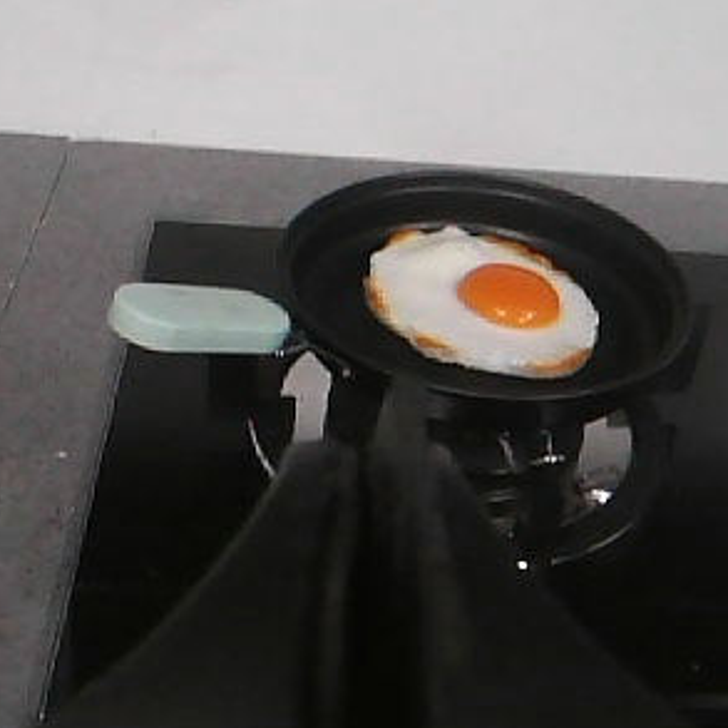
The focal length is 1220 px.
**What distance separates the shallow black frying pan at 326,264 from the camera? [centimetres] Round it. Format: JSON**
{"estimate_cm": 50}

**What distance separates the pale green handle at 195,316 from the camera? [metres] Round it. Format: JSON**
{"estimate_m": 0.39}

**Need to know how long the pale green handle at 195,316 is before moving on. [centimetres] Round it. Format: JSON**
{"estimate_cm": 6}

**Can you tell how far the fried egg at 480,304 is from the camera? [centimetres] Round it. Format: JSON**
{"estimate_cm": 48}

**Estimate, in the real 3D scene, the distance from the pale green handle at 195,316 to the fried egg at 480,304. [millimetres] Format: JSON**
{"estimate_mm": 132}

